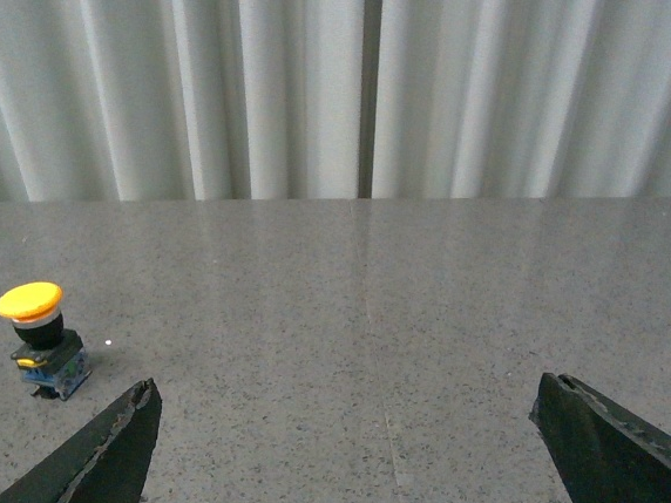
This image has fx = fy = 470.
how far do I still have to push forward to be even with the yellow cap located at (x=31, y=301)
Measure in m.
Still 0.174 m.
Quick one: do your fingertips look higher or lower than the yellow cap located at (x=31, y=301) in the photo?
The fingertips are lower in the photo.
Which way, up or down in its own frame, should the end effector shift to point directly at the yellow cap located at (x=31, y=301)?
Go down.
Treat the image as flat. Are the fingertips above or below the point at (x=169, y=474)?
In the image, the fingertips are above the point at (x=169, y=474).
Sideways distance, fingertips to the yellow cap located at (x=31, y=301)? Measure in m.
Just about 0.177 m left.
